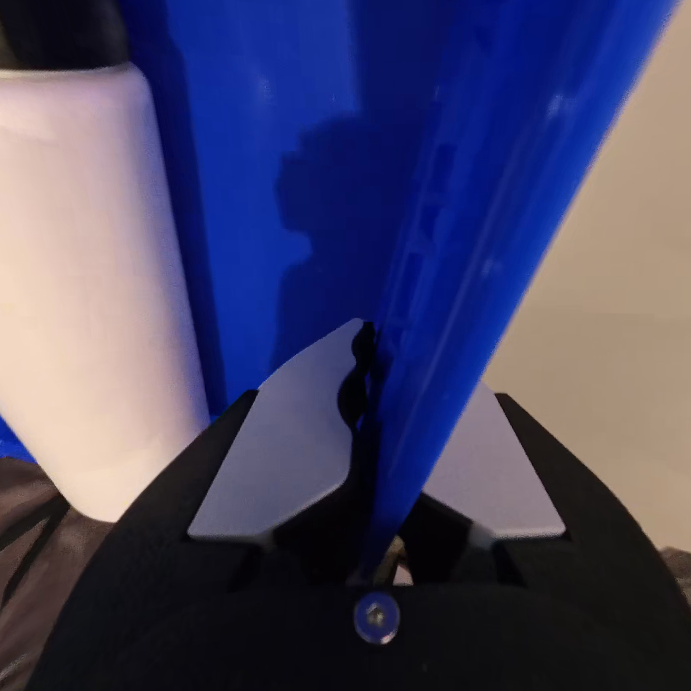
Q: How far is the point at (x=665, y=247) from where the picture was taken?
1. 0.150 m
2. 0.296 m
3. 0.211 m
A: 3.
Q: Can you tell if the point at (x=129, y=98) is more than 0.06 m away from the camera?
1. No
2. Yes
A: 2.
Q: The point at (x=231, y=160) or the point at (x=656, y=535): which one is nearer the camera?
1. the point at (x=231, y=160)
2. the point at (x=656, y=535)
A: 1.
Q: How much deeper does the point at (x=358, y=256) sit in the image than the point at (x=318, y=384)?
1. 0.117 m
2. 0.071 m
3. 0.193 m
4. 0.319 m
A: 2.
Q: I want to know how far the point at (x=594, y=469) is from the camera.
1. 0.178 m
2. 0.346 m
3. 0.092 m
4. 0.671 m
A: 2.
Q: Estimate how far the point at (x=129, y=98) lies from the point at (x=656, y=535) in the physical scene.
1. 0.883 m
2. 1.370 m
3. 0.367 m
4. 0.569 m
A: 4.
Q: Please give distance of the point at (x=358, y=256) from the point at (x=665, y=247).
1. 0.189 m
2. 0.765 m
3. 0.381 m
A: 1.
